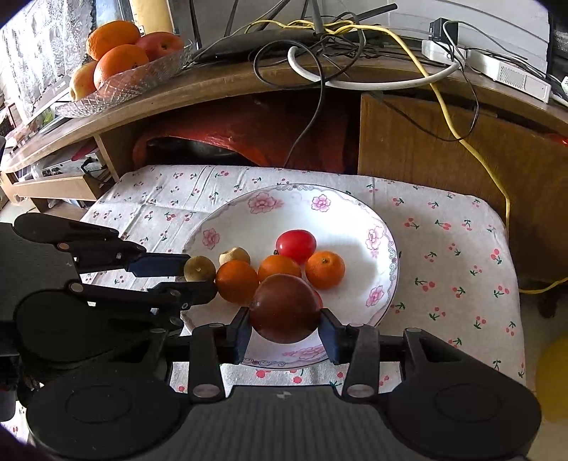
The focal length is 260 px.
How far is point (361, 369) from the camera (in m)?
0.065
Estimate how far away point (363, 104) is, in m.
0.233
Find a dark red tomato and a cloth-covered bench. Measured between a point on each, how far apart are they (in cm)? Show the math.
Dark red tomato: pixel (284, 307), depth ≈ 13.2 cm
Cloth-covered bench: pixel (454, 255), depth ≈ 21.3 cm
Gap across the image ≈ 16.4 cm
Depth gap = 21.3 - 13.2 = 8.1 cm
Straight-line distance = √(gap across the image² + depth gap²) = √(16.4² + 8.1²) = 18.3 cm
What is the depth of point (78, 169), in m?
0.362
